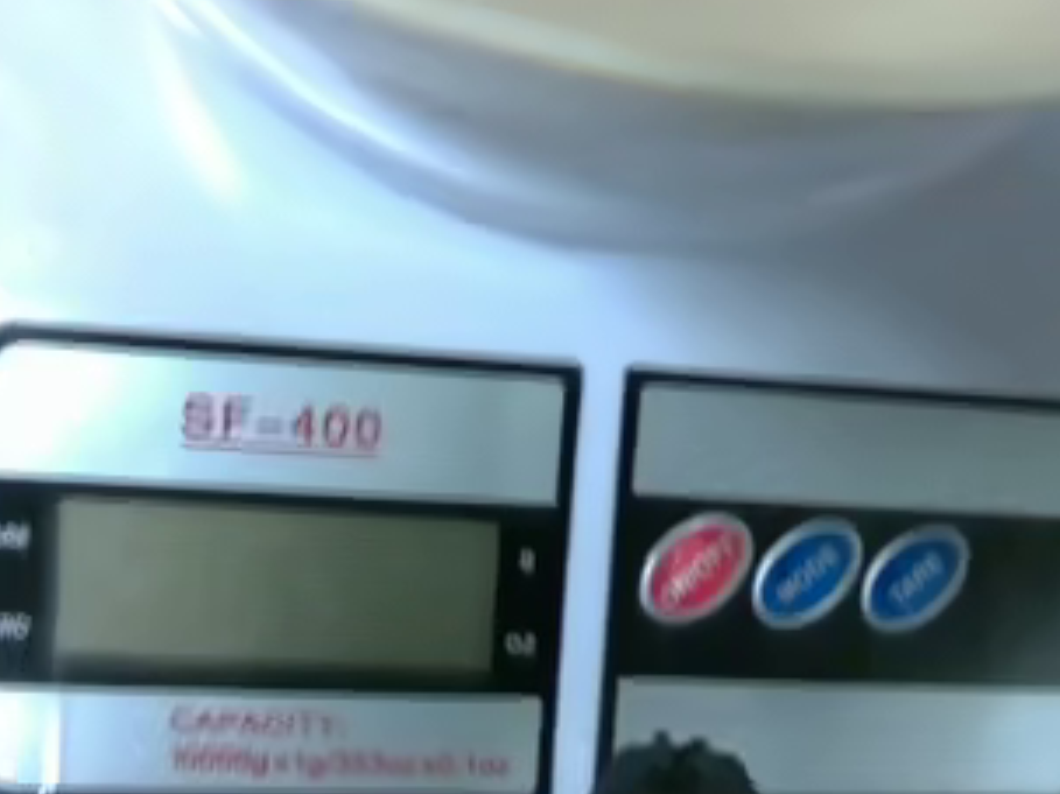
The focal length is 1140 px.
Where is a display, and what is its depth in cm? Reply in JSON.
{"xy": [288, 582], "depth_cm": 13.4}
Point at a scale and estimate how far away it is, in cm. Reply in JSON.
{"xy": [43, 197], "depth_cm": 12.8}
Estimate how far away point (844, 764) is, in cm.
14.8
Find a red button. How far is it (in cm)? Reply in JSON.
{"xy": [697, 578], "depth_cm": 14.3}
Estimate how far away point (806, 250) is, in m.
0.142
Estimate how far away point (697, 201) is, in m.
0.130
